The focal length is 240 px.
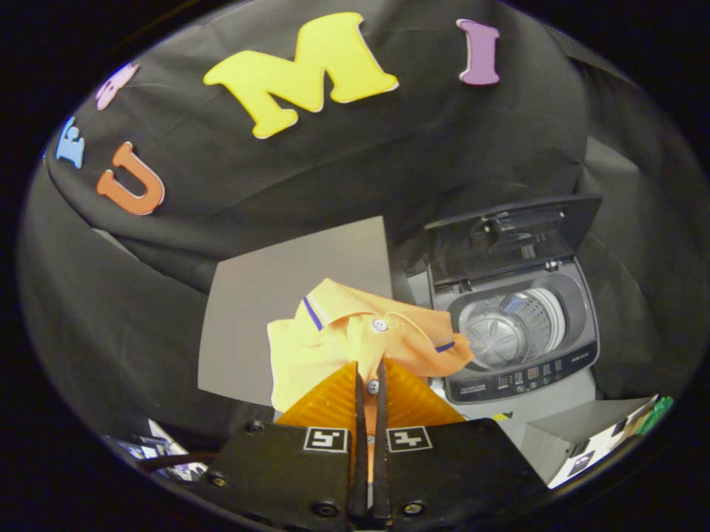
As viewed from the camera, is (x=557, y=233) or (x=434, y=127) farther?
(x=434, y=127)

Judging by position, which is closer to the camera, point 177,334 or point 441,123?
point 441,123

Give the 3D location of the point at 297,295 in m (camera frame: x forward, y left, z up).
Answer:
(0.316, 0.078, -0.046)

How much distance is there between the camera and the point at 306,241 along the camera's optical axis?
37.2 cm

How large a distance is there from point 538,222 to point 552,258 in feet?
0.55

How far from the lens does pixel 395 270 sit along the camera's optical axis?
330 millimetres

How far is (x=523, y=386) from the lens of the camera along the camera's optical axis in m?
0.33

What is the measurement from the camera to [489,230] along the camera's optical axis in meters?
0.32

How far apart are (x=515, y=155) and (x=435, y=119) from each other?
1.014 feet

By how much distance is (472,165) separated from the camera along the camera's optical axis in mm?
588

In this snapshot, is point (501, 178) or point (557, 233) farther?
point (501, 178)

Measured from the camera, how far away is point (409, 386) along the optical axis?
0.10 m

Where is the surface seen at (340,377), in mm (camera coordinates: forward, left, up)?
(111, 9, -67)

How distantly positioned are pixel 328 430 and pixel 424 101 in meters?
0.63

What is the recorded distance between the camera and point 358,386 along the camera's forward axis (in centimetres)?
10.3

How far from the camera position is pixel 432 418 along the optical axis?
7.1 centimetres

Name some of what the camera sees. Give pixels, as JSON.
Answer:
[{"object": "yellow-orange polo shirt", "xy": [338, 348]}]

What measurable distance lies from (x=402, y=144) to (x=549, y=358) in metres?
0.67
